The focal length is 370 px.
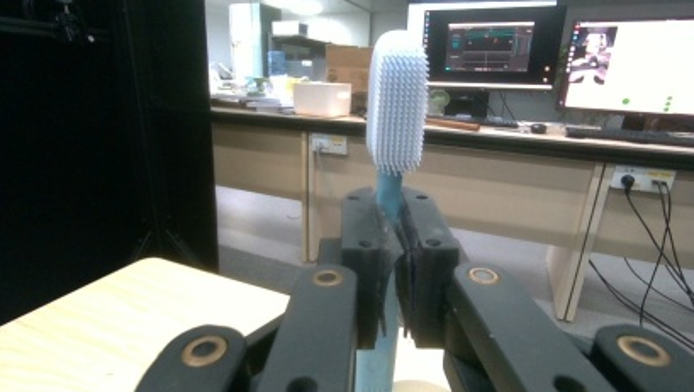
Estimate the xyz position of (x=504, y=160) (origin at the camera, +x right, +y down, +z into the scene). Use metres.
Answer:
(0.576, -0.130, 1.336)

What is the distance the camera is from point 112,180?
133.5 centimetres

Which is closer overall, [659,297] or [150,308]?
[150,308]

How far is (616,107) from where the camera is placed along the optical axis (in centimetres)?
139.5

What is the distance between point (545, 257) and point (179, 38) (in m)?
1.949

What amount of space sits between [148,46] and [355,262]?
1435 millimetres

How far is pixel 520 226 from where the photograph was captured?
4.552 ft

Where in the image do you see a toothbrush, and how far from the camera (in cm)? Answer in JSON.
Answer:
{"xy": [396, 109], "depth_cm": 8.1}

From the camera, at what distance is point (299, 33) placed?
144.31 inches

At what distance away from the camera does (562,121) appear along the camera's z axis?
5.188ft

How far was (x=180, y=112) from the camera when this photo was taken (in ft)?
4.136

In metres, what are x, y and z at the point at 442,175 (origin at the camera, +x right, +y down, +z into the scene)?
(0.373, -0.080, 1.445)

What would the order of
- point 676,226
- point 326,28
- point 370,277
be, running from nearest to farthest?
point 370,277 < point 676,226 < point 326,28

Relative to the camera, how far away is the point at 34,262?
3.866 feet

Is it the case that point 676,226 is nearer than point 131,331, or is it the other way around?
point 131,331

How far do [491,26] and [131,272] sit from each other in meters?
1.576

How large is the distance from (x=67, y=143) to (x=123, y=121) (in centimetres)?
18.6

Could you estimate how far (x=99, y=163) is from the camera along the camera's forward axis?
1.283 m
